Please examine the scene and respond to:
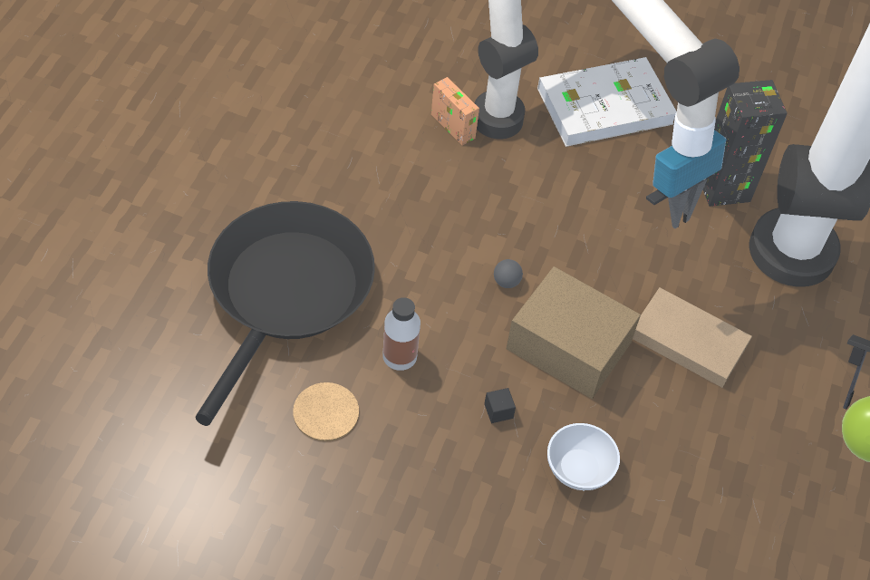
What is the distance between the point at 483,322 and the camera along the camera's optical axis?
191.0 centimetres

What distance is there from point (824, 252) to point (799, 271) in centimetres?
5.7

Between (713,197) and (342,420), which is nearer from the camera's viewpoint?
(342,420)

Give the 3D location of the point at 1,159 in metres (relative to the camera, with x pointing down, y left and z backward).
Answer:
(-0.202, 0.669, -2.027)

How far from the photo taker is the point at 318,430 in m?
1.786

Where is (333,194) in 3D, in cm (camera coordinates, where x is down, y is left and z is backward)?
(-14.8, 15.7, -202.9)

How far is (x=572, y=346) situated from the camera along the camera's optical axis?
180.5cm

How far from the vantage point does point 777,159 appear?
213.0 cm

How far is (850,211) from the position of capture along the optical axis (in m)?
1.853

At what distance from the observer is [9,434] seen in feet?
5.764

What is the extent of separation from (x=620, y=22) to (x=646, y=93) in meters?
0.199

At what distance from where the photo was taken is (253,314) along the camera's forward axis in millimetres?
1887

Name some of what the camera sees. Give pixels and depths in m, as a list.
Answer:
- coaster [325, 411]: 1.803 m
- bottle [401, 335]: 1.783 m

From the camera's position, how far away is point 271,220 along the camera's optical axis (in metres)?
1.962

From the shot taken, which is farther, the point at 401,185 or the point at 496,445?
the point at 401,185

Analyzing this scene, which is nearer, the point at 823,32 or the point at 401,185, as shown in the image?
the point at 401,185

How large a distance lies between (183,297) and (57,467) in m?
0.309

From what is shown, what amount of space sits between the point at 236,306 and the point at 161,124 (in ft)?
1.239
